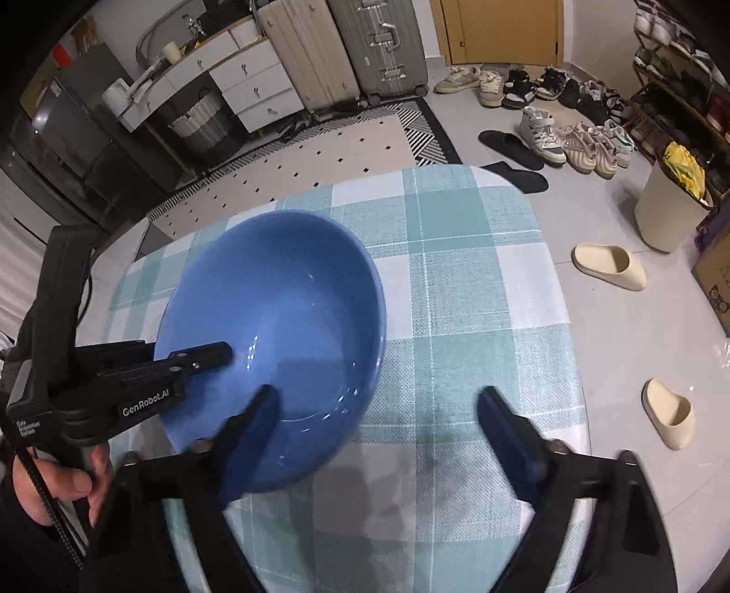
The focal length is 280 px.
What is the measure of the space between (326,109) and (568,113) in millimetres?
1241

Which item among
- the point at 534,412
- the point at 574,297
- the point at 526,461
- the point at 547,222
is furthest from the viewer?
the point at 547,222

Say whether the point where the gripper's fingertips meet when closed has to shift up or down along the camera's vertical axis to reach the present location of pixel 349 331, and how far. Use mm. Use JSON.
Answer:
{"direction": "up", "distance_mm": 26}

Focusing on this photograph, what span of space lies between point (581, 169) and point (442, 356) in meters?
1.018

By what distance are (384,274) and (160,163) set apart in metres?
2.039

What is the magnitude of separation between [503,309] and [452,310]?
3.9 centimetres

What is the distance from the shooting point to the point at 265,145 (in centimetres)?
124.1

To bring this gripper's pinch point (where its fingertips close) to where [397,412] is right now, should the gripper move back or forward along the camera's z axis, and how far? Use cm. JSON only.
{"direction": "forward", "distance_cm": 5.8}

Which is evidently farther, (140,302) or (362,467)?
(140,302)

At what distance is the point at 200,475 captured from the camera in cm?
6.1

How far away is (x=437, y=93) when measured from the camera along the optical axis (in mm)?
1086

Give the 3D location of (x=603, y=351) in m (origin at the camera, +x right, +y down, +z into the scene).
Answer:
(0.570, 0.088, 0.533)

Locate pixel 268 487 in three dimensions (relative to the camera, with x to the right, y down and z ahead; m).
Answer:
(-0.051, 0.081, 0.107)

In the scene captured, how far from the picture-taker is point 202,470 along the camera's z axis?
6.3 cm

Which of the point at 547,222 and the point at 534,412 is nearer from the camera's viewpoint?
the point at 534,412

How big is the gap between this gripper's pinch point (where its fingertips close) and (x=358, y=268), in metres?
0.069

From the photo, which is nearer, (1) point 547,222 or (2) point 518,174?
(1) point 547,222

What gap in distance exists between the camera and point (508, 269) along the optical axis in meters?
0.205

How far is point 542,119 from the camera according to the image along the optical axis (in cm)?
68.3

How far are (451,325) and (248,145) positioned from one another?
173.0 centimetres

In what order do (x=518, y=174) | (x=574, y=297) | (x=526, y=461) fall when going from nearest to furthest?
(x=526, y=461) < (x=574, y=297) < (x=518, y=174)

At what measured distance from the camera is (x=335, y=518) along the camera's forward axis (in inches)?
6.58

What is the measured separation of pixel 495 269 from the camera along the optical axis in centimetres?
20.7

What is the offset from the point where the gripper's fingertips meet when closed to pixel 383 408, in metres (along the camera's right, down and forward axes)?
(0.004, 0.029, 0.061)

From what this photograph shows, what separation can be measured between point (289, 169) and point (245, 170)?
12.60 inches

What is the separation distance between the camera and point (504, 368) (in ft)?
0.590

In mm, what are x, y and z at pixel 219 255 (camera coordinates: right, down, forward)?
(-118, -46, 182)
